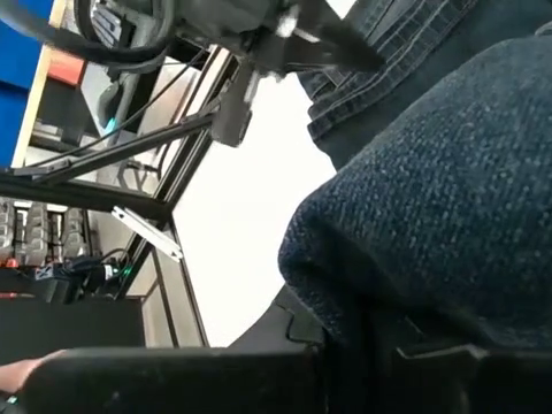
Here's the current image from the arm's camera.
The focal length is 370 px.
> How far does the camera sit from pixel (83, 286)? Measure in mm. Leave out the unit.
813
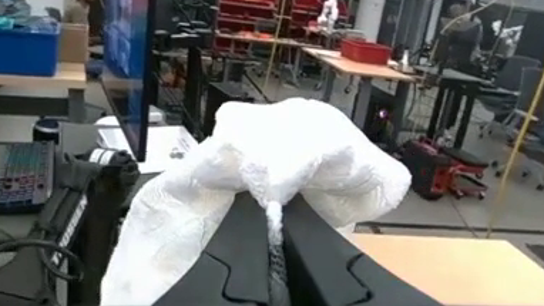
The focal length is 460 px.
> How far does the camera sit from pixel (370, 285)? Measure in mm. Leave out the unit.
66
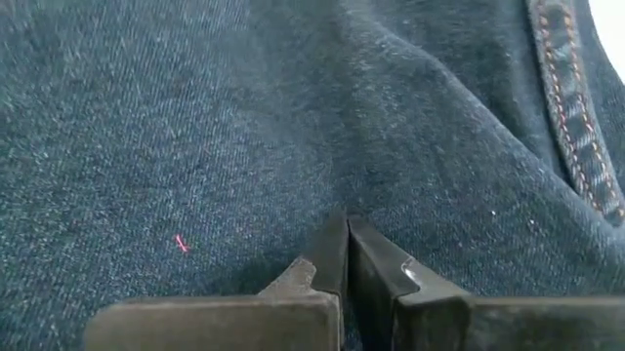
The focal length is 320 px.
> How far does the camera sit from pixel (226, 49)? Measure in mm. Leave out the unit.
129
